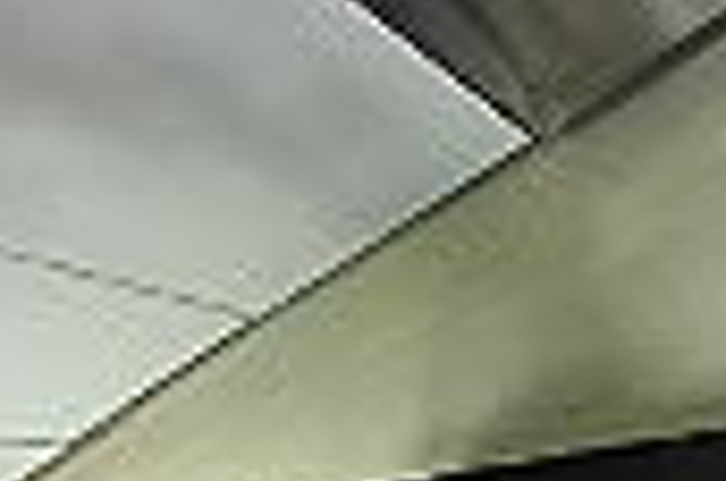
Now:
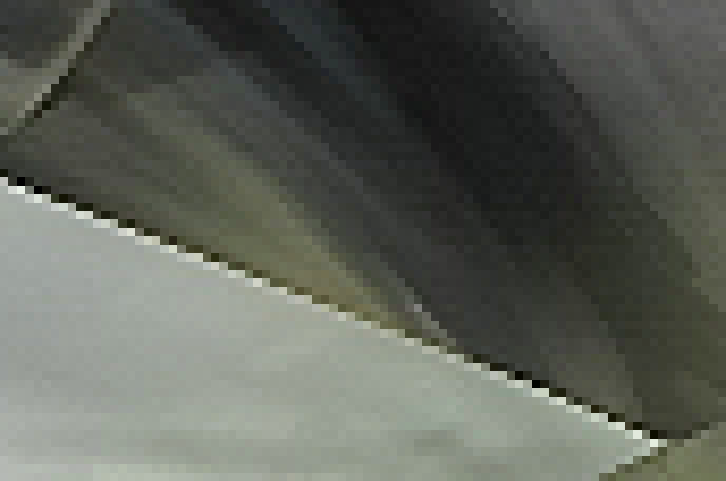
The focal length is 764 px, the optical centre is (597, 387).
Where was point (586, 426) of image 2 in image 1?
[446, 99]
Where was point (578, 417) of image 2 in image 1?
[437, 85]
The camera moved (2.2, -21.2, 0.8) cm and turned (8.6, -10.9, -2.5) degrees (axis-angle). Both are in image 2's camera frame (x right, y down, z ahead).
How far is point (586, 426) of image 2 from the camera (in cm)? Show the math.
In image 1: (446, 99)
Lens distortion: small
Corrected for the turn = (446, 99) rotated by (-8.6, 10.9, 2.5) degrees = (606, 225)
Shift in y = 225 − 426 = -201 px
Pixels from centre = 225 − 387 = -162 px
Depth = (focal length × move down − pixels from centre × move ahead) / shift = (764 × (-21.2) − (-162) × 0.8) / (-201) = (-16196.8 − (-129.6)) / (-201) = -16067.2 / (-201) = 79.9 cm
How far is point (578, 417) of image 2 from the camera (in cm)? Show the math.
In image 1: (437, 85)
Lens distortion: small
Corrected for the turn = (437, 85) rotated by (-8.6, 10.9, 2.5) degrees = (599, 213)
Shift in y = 213 − 417 = -204 px
Pixels from centre = 213 − 387 = -174 px
Depth = (focal length × move down − pixels from centre × move ahead) / shift = (764 × (-21.2) − (-174) × 0.8) / (-204) = (-16196.8 − (-139.2)) / (-204) = -16057.6 / (-204) = 78.7 cm
